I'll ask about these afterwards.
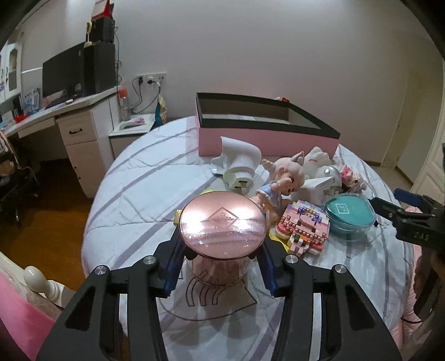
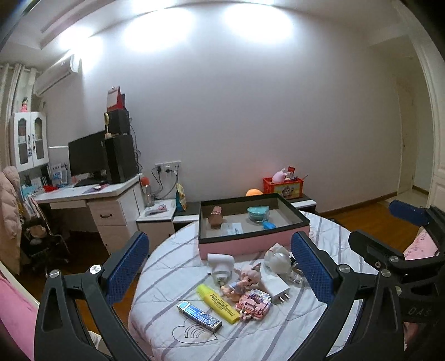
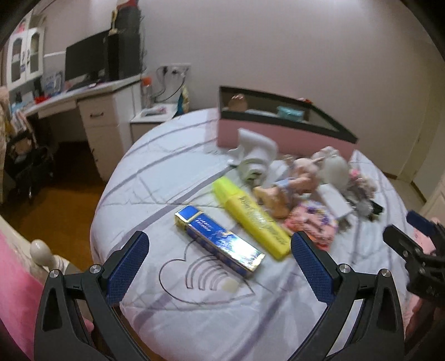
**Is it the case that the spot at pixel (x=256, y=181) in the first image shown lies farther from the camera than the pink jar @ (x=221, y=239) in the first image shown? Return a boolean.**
true

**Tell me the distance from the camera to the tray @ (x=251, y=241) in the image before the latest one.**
About 37.6 cm.

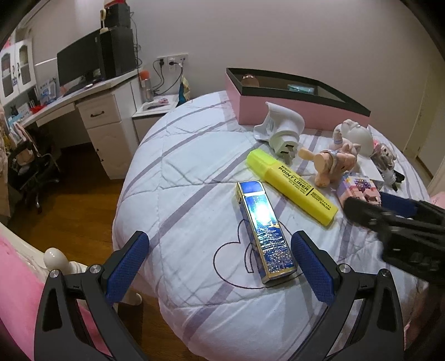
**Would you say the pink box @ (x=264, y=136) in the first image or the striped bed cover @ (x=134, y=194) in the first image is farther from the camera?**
Probably the pink box.

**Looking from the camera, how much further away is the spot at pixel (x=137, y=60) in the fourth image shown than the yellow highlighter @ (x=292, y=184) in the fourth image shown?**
84.4 cm behind.

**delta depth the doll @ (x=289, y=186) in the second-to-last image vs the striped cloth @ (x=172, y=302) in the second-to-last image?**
By about 6.2 cm.

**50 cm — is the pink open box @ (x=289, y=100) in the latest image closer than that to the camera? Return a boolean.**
true

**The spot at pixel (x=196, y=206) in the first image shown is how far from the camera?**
Approximately 8.8 cm.

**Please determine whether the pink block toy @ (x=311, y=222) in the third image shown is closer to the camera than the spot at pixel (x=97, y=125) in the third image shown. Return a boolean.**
true

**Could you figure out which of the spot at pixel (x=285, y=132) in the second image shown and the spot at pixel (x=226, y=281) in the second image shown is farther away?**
It would be the spot at pixel (x=285, y=132) in the second image shown.

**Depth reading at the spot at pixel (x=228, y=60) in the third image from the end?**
127.7 cm or so.

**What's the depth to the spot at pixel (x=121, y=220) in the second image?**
Around 103.6 cm.

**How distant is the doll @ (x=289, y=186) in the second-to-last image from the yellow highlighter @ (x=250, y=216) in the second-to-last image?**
I get 4.9 cm.

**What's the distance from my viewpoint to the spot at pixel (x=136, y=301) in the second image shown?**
24.8 cm from the camera.

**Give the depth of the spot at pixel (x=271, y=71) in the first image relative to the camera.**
About 117.7 cm from the camera.

